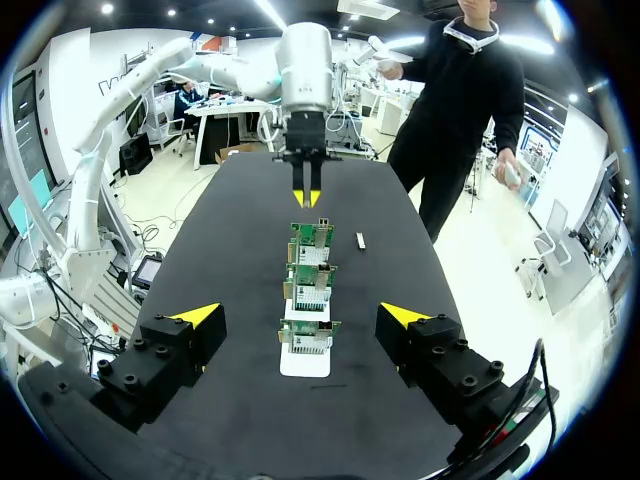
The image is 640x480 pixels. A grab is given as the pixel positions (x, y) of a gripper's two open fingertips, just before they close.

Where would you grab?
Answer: [[275, 316], [339, 341]]

